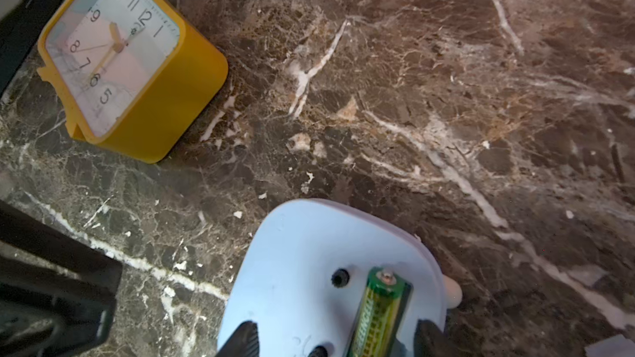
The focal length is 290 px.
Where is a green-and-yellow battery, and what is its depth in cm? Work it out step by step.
Pixel: (387, 287)
Opposite edges: (354, 333), (392, 344)
Size in the image = √((392 − 354)² + (344 − 333)²) = 40 px
Physical size ≈ 1.5 cm
Distance from the camera = focal length × physical size ÷ size in the image = 290 × 1.5 ÷ 40 = 10.9 cm
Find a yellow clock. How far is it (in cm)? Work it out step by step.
Pixel: (133, 69)
Opposite edges: (66, 126), (175, 10)
Size in the image = √((175 − 66)² + (126 − 10)²) = 159 px
Physical size ≈ 10.6 cm
Distance from the camera = focal length × physical size ÷ size in the image = 290 × 10.6 ÷ 159 = 19.3 cm
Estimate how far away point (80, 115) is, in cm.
19.8
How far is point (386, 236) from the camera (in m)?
0.120
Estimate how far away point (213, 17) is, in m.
0.239
